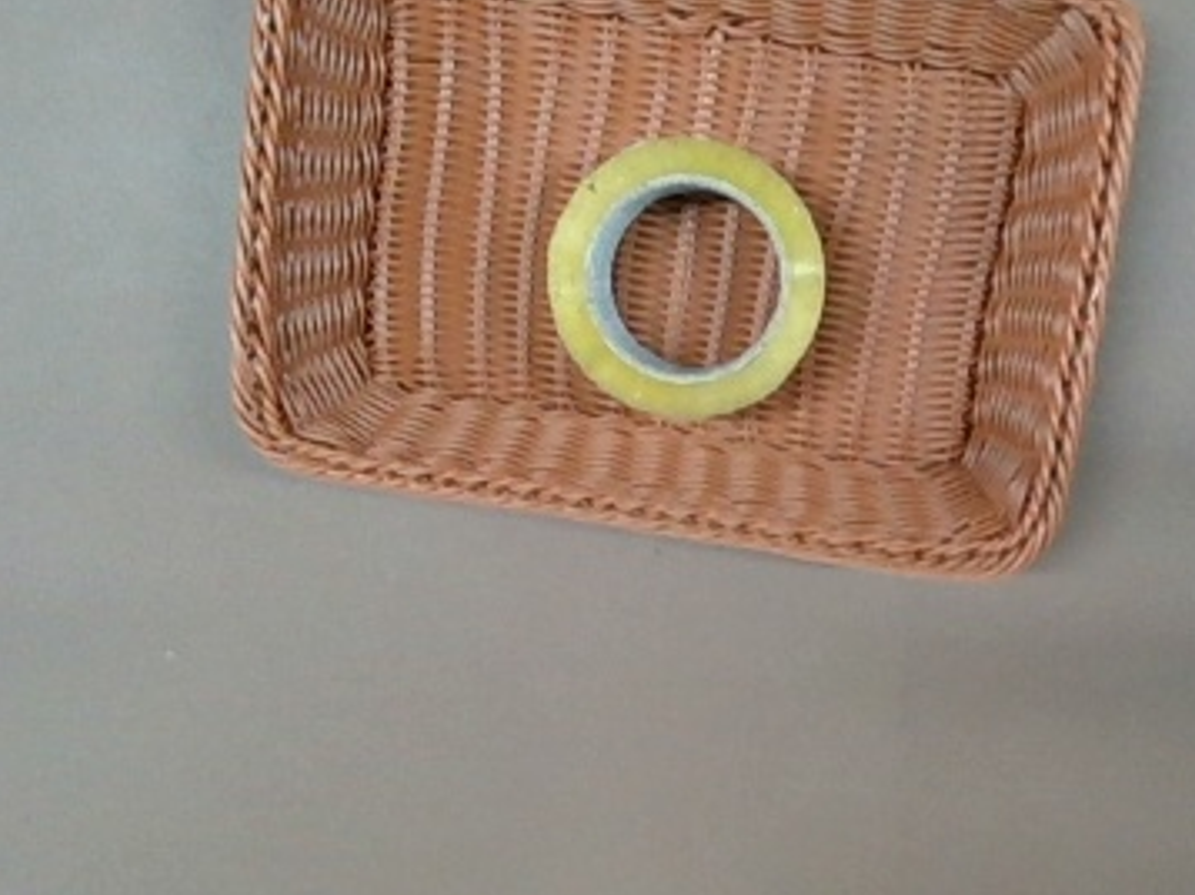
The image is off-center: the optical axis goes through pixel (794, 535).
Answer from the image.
how far is the tape from the camera along each axis (x right, y down, z forward)? give three numbers in cm.

(-5.1, -14.7, 52.0)

